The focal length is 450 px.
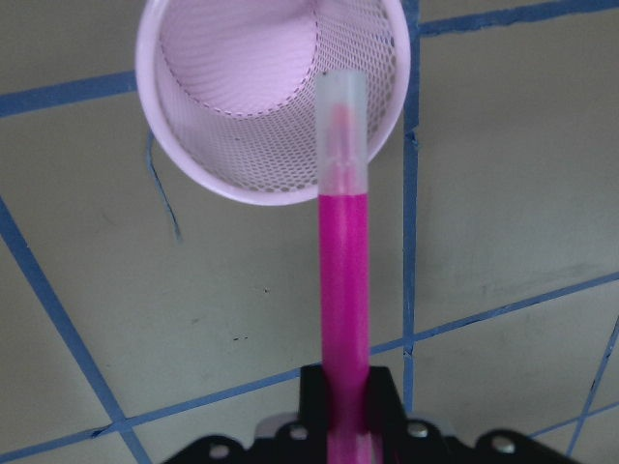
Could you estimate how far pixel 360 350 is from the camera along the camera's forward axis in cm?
14.3

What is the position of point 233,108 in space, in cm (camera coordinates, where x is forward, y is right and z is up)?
(23.7, -4.1, 6.5)

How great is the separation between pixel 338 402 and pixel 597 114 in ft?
0.958

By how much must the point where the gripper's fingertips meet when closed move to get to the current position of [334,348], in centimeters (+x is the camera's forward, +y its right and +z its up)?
(-1.7, -0.5, 2.1)

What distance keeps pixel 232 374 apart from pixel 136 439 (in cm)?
9.8

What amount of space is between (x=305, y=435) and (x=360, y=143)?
83mm

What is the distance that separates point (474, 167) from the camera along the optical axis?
0.311 metres

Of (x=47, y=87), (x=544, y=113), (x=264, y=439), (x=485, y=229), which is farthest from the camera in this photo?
(x=485, y=229)

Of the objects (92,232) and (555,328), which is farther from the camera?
(555,328)

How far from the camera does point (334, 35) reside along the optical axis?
0.203 meters

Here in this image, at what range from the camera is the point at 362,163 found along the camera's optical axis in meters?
0.138

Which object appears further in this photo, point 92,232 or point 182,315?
point 182,315

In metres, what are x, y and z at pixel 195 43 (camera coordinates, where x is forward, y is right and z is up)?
(0.217, -0.056, 0.091)

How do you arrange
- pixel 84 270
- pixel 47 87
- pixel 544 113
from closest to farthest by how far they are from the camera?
pixel 47 87 → pixel 84 270 → pixel 544 113

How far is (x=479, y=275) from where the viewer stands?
0.371 meters

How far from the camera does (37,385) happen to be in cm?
30.9

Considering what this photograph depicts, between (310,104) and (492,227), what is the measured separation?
0.636 feet

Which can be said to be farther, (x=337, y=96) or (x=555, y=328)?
(x=555, y=328)

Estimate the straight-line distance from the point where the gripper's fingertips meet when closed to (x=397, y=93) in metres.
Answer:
0.109

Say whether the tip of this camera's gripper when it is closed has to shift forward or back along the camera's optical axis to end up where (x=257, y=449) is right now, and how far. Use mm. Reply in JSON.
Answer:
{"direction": "back", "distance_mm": 48}

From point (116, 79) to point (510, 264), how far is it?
0.318 m

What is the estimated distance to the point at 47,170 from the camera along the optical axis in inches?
9.33

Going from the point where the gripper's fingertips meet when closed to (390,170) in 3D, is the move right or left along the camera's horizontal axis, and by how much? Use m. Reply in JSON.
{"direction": "right", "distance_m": 0.040}

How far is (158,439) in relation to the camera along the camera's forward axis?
1.219 ft

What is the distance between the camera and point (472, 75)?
0.898 ft

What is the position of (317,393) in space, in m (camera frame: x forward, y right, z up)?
(0.136, 0.002, -0.049)

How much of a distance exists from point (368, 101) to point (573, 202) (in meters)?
0.260
